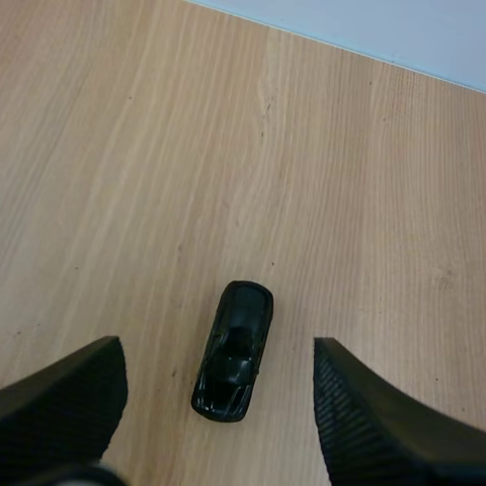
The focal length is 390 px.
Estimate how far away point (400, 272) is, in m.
0.24
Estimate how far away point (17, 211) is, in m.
0.21
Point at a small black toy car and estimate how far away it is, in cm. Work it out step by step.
Location: (233, 349)
Endpoints: (214, 420), (254, 282)
Size in the image = √((254 − 214)² + (420 − 282)²) = 144 px
Physical size ≈ 6.8 cm
Distance = focal length × physical size / size in the image = 390 × 6.8 / 144 = 18.4 cm
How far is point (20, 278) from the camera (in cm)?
19.5
